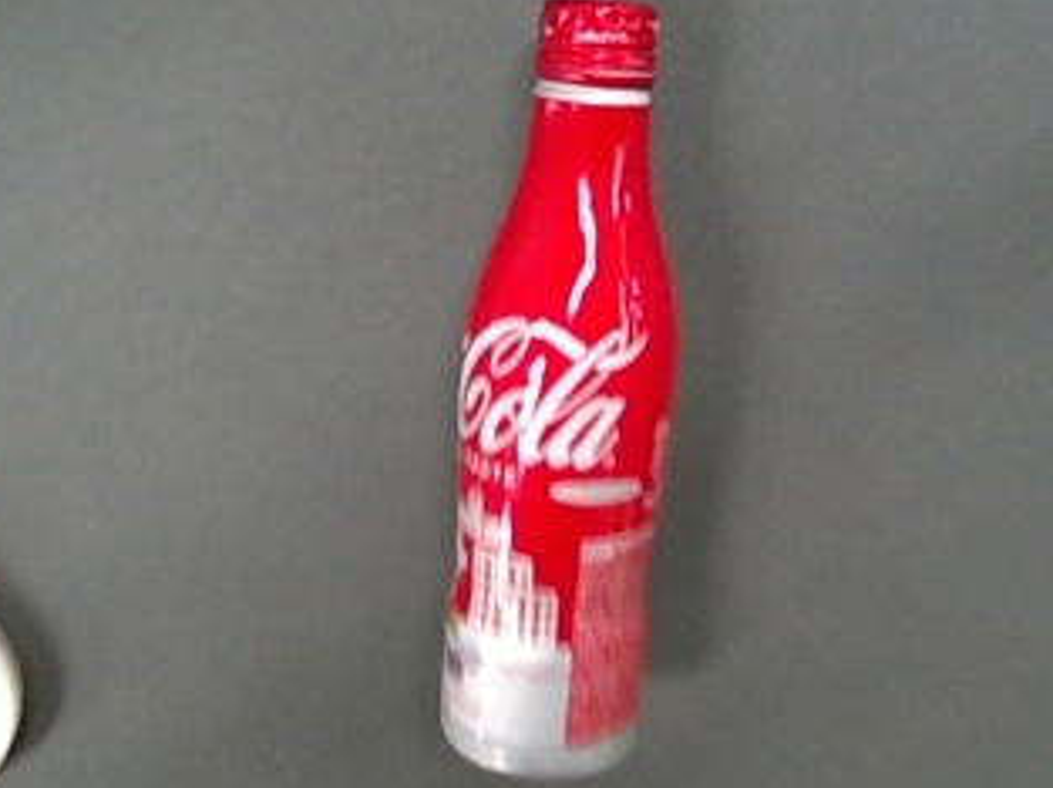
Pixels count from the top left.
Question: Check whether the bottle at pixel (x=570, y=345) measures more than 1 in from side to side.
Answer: yes

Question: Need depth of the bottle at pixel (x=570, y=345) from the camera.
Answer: Somewhere near 28.2 cm.

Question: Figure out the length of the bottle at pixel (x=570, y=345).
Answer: I'd guess 17.6 cm.

